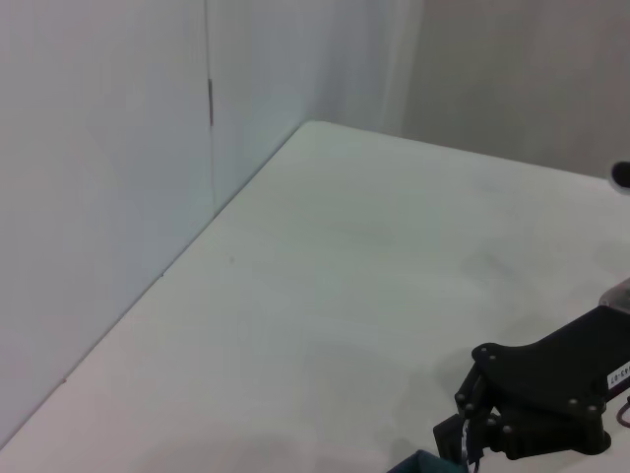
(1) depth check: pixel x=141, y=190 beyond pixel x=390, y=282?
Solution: no
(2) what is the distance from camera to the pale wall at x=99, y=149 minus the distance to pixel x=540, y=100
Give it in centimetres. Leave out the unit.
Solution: -105.8
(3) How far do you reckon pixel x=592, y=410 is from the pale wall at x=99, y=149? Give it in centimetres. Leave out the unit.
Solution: 33.5
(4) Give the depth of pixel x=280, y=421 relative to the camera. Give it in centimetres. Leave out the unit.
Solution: 42.7
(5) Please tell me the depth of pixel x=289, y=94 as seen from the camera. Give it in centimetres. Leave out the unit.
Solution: 72.9
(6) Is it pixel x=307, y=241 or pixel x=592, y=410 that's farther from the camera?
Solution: pixel x=307, y=241
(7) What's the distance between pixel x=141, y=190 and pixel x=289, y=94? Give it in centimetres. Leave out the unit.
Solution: 31.2
